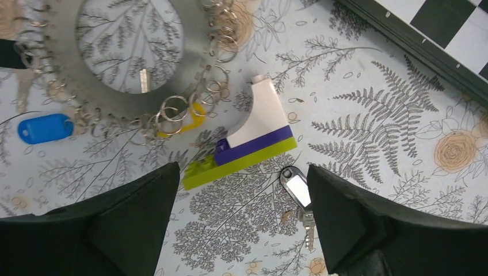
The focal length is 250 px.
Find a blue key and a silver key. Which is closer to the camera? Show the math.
Blue key: at (46, 129), depth ~ 21.1 cm
Silver key: at (305, 215), depth ~ 24.1 cm
Comparison: 21.1 < 24.1
Answer: blue key
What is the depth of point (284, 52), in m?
0.206
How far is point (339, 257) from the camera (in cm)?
10.0
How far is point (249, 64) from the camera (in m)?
0.208
